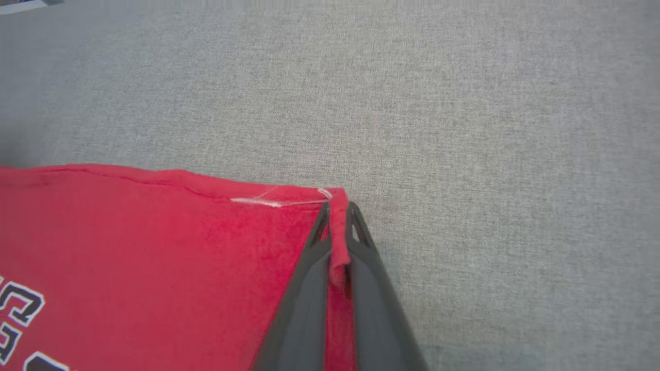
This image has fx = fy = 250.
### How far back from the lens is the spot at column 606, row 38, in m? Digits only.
0.154

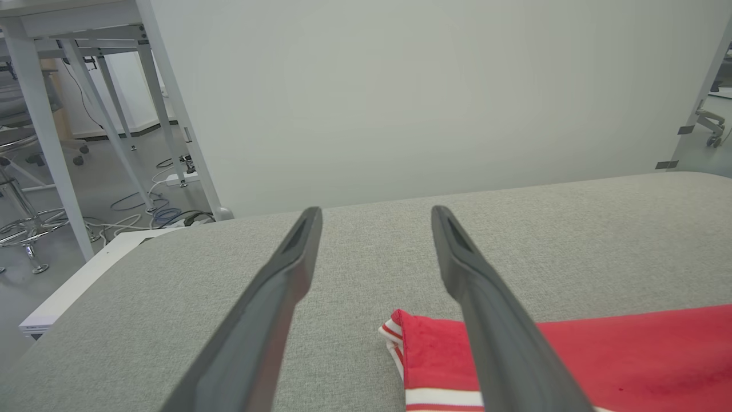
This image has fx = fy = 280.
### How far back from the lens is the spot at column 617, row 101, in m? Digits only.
0.610

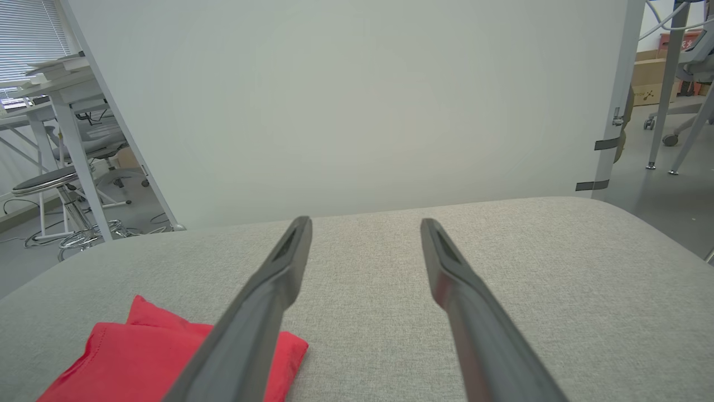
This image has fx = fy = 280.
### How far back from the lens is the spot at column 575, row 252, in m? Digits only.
0.314

